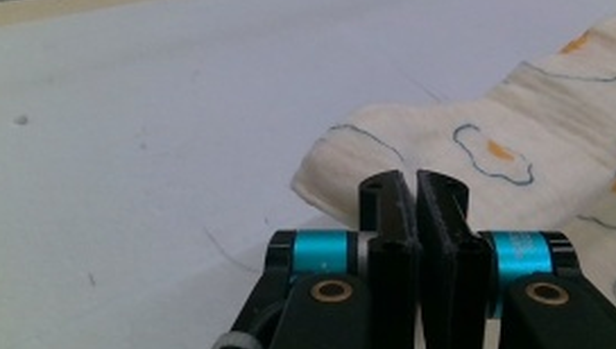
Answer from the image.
Of the point at (406, 69) and the point at (241, 198), the more distant from the viewpoint is the point at (406, 69).
The distance between the lens and the point at (435, 26) is 33 centimetres.
From the point at (304, 211) to the point at (406, 69) it is 13 centimetres.
Of the point at (304, 211) and the point at (275, 254), the one with the larger depth is the point at (304, 211).
The direct distance between the point at (48, 39) and the point at (150, 12) works out to 6 centimetres.
Measured from the camera, the point at (48, 39) is 29 centimetres away.
The point at (150, 12) lies at roughly 32 centimetres from the camera.
